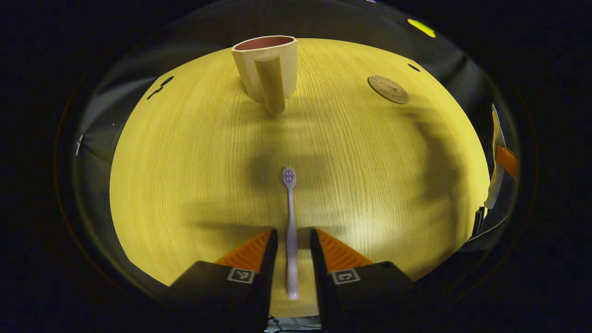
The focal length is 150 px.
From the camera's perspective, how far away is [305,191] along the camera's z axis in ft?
0.49

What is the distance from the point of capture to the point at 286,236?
0.14 m

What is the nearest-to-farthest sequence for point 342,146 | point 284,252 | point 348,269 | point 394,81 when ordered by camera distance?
point 348,269 → point 284,252 → point 342,146 → point 394,81

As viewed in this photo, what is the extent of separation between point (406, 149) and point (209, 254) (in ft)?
0.99

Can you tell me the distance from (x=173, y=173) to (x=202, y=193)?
63 millimetres

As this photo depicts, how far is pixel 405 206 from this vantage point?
14.4 centimetres

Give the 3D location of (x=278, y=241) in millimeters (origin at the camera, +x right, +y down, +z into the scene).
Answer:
(-17, 82, 135)

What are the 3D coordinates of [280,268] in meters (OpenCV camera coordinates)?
(-0.016, 0.118, 0.126)

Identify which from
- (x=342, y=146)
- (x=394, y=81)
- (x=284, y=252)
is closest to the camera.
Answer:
(x=284, y=252)

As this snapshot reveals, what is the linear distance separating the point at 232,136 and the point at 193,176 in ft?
0.25

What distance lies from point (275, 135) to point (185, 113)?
0.568 feet

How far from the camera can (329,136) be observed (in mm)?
170

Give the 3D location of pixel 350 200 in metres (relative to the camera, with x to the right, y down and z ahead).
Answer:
(0.059, 0.036, 0.148)

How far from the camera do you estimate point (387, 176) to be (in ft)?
0.51

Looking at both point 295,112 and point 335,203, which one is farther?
point 295,112

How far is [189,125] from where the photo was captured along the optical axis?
174 mm

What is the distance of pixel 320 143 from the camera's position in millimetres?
167

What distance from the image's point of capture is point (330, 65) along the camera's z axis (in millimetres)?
219

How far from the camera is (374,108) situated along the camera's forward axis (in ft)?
0.62

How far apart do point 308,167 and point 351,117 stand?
0.336 feet

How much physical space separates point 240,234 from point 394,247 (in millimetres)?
184

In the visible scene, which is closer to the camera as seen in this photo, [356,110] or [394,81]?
[356,110]

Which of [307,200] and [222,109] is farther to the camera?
[222,109]
